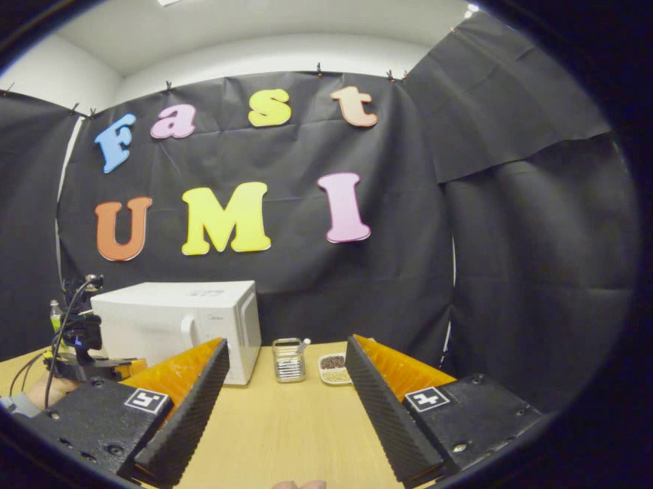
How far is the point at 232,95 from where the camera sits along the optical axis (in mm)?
852

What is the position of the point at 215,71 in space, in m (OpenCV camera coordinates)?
(-0.510, -1.060, 0.838)

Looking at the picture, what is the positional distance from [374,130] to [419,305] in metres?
0.863

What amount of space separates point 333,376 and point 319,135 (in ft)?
3.200

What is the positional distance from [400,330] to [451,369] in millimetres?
400

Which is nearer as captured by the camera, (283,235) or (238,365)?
(238,365)

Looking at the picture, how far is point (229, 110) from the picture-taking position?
0.847 metres

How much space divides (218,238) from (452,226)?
97.8 cm

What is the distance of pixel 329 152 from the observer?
0.910 metres

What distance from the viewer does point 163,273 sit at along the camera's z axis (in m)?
0.788

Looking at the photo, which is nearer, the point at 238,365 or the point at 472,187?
the point at 238,365

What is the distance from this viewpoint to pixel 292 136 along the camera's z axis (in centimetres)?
90.2

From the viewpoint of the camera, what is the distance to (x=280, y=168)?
889 mm

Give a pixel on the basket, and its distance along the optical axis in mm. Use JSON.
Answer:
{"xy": [289, 359], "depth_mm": 553}

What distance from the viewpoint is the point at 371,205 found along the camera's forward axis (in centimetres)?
91.6

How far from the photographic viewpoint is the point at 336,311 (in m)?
0.877

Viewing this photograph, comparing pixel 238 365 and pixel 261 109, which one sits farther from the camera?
pixel 261 109

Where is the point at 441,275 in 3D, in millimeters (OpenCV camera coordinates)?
(515, 149, 959)

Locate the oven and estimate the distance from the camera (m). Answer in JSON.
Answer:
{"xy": [176, 324], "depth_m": 0.423}
